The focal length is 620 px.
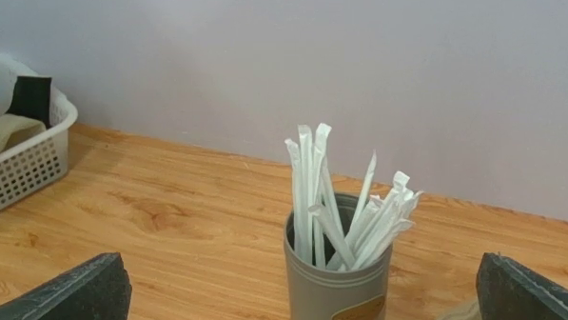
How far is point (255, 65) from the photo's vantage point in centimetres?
80.9

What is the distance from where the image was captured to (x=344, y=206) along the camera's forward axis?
2.045ft

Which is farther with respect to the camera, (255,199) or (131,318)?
(255,199)

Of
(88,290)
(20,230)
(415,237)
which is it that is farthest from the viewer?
(20,230)

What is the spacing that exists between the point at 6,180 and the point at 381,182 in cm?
50.1

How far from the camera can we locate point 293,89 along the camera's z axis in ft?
2.660

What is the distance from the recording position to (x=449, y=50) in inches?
27.41

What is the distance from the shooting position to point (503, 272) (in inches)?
5.05

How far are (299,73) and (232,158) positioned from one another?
0.190 metres

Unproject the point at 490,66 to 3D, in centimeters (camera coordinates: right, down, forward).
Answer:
(23.4, -10.5, 69.0)

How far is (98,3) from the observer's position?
843 mm

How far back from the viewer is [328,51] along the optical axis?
75.6 cm

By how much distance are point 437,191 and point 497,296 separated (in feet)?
2.344

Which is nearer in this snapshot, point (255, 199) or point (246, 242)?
point (246, 242)

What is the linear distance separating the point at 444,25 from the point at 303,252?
0.296 meters

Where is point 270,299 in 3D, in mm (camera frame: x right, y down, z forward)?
(-15, 164, 714)

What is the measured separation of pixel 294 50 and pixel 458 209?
30.0 cm

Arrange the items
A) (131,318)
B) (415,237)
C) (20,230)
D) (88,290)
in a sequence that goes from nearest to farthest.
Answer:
1. (88,290)
2. (131,318)
3. (415,237)
4. (20,230)

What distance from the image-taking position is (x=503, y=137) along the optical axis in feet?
2.425

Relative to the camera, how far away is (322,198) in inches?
24.32

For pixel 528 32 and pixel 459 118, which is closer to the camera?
pixel 528 32

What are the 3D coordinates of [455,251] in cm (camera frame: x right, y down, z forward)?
(21.4, 11.5, 75.3)

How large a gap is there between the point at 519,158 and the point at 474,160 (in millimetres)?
55
